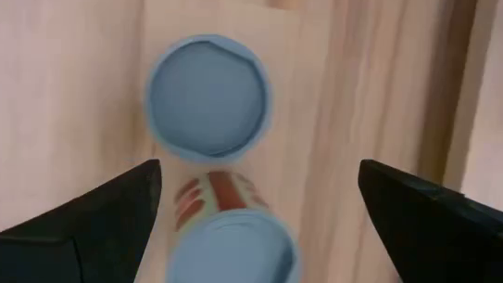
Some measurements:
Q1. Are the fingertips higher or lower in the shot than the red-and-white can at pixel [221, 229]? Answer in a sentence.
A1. In the shot, the fingertips appear higher than the red-and-white can at pixel [221, 229].

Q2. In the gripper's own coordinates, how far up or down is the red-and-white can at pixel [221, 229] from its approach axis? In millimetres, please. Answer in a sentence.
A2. For the arm to point straight at the red-and-white can at pixel [221, 229], its up/down shift in the gripper frame is 40 millimetres down.

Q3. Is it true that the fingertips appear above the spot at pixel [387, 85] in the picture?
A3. No.

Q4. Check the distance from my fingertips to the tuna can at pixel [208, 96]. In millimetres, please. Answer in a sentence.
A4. From the end effector fingertips to the tuna can at pixel [208, 96] it is 63 millimetres.

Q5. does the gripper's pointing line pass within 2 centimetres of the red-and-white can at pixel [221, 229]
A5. no

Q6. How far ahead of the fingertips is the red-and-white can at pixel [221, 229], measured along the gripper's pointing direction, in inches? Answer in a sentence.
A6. The approach-axis offset between the TCP and the red-and-white can at pixel [221, 229] is 0.6 inches.

